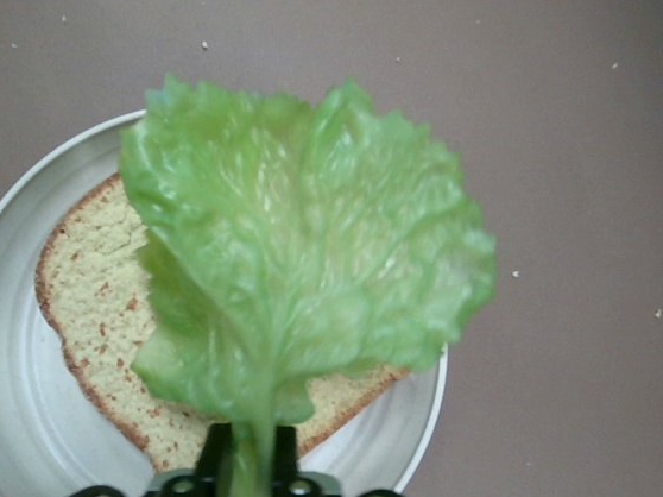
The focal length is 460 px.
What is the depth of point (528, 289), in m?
0.237
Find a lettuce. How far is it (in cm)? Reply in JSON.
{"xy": [319, 246], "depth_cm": 13.8}
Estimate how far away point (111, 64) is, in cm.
22.1
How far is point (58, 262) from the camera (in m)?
0.186
